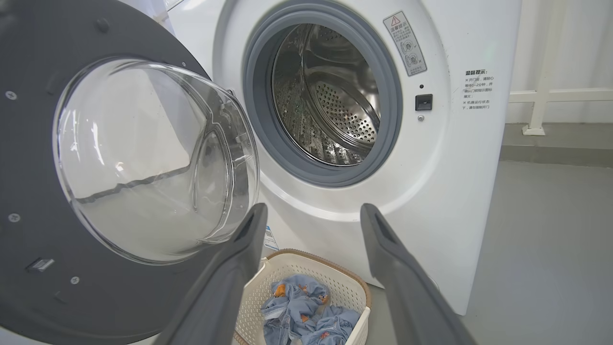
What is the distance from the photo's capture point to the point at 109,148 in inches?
8.98

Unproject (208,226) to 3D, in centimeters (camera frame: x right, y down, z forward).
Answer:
(-13.3, 7.4, 32.4)

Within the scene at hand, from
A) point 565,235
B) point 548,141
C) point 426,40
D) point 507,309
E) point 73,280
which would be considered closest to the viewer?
point 73,280

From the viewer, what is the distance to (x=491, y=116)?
0.845 ft

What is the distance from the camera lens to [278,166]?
1.743 ft

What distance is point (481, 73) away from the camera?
0.799ft

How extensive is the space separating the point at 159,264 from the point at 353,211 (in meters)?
0.34

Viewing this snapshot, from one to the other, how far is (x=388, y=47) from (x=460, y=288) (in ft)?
1.35

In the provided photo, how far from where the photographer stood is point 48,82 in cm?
19.0

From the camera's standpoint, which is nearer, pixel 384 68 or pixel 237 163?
pixel 384 68

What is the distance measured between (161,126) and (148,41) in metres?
0.11

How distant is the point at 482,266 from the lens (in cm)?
53.5

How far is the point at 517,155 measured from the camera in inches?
31.85

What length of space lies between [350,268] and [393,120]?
14.49 inches

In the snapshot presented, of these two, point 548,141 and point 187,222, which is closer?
point 187,222

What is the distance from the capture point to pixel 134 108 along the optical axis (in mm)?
251

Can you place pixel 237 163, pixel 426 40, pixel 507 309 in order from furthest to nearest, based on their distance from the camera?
pixel 507 309
pixel 237 163
pixel 426 40

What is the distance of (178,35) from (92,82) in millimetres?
317

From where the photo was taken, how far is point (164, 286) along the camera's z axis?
27.9cm

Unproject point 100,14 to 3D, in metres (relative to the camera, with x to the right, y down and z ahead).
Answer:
(-0.216, -0.167, 0.235)

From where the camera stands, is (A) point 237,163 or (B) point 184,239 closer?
(B) point 184,239

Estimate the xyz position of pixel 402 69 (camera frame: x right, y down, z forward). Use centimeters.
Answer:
(12.6, -13.2, 29.8)

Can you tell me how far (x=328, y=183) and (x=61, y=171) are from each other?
14.96 inches
